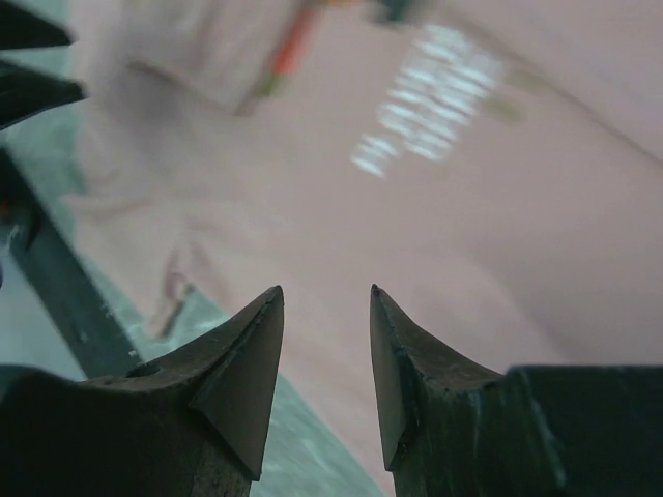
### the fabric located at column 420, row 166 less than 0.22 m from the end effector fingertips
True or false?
True.

